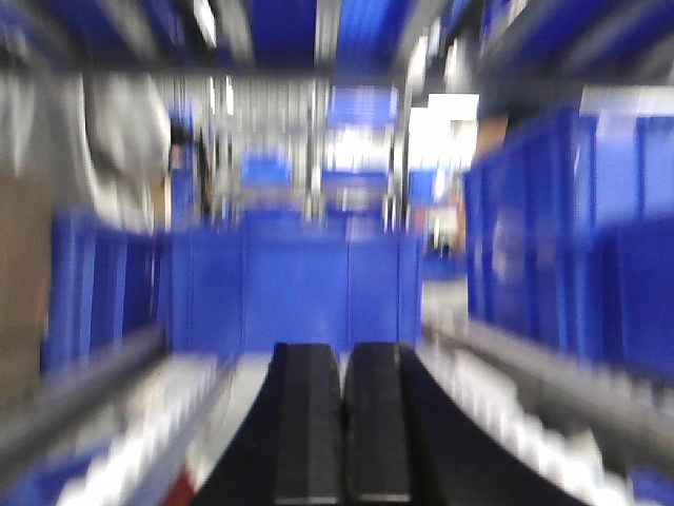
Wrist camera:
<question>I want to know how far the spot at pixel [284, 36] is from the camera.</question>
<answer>Roughly 0.888m from the viewpoint.</answer>
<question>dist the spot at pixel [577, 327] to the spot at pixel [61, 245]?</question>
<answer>Just about 0.604m.</answer>
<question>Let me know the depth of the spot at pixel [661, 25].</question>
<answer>Approximately 0.798m.</answer>
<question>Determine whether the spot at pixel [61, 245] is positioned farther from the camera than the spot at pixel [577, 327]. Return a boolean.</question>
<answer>False</answer>
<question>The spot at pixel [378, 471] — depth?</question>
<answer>0.077m or so.</answer>
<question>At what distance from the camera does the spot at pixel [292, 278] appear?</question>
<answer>Close to 0.671m.</answer>
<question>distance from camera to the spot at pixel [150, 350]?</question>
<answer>0.643m, roughly.</answer>
